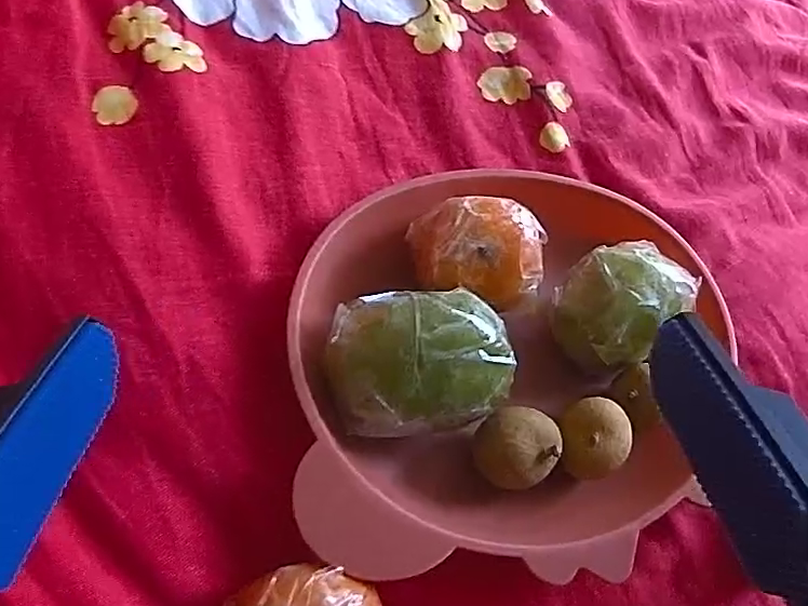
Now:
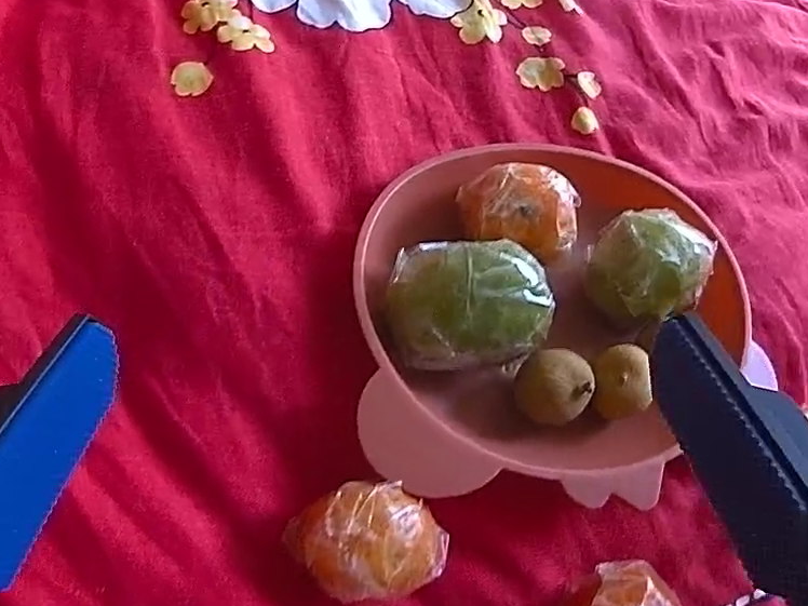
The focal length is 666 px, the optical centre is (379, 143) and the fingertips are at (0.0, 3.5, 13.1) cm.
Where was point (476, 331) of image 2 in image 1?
[426, 396]
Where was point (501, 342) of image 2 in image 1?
[455, 407]
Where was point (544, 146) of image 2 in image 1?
[508, 171]
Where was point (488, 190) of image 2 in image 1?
[442, 228]
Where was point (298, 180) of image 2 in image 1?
[229, 221]
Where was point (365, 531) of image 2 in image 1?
out of view
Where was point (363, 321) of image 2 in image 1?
[299, 385]
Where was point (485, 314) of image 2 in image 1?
[435, 378]
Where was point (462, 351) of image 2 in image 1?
[411, 418]
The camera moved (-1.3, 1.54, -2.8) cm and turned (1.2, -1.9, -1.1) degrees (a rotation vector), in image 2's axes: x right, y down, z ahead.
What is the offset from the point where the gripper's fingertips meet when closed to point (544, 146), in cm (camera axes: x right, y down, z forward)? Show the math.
Same point in image 1: (508, 171)
Lens distortion: small
With the camera's turn undone = (508, 171) rotated by (-1.2, 1.9, 1.1) degrees = (531, 188)
Parallax in y = 188 − 146 = 42 px
Pixels from centre = 188 − 143 = 45 px
Depth = (focal length × move down − pixels from centre × move ahead) / parallax = (666 × 1.54 − 45 × (-2.8)) / 42 = (1025.64 − (-126)) / 42 = 1151.64 / 42 = 27.4 cm
Right of the camera ≈ 6.9 cm
Down from the camera ≈ 0.1 cm
Offset = (right, down, depth) − fingertips = (6.9, 0.1, 27.4) − (0.0, 3.5, 13.1) = (6.9, -3.4, 14.3) cm
Between the fingers? no
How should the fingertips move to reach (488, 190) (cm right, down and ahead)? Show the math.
Same point in image 1: (442, 228)
Lens distortion: small
With the camera's turn undone = (442, 228) rotated by (-1.2, 1.9, 1.1) degrees = (463, 244)
Parallax in y = 244 − 190 = 54 px
Pixels from centre = 244 − 143 = 101 px
Depth = (focal length × move down − pixels from centre × move ahead) / parallax = (666 × 1.54 − 101 × (-2.8)) / 54 = (1025.64 − (-282.8)) / 54 = 1308.44 / 54 = 24.2 cm
Right of the camera = (x − centre x) × depth / focal length = (488 − 379) × 24.2 / 666 = 4.0 cm
Down from the camera = (y − centre y) × depth / focal length = (190 − 143) × 24.2 / 666 = 1.7 cm
Offset = (right, down, depth) − fingertips = (4.0, 1.7, 24.2) − (0.0, 3.5, 13.1) = (4.0, -1.8, 11.1) cm
Between the fingers? no
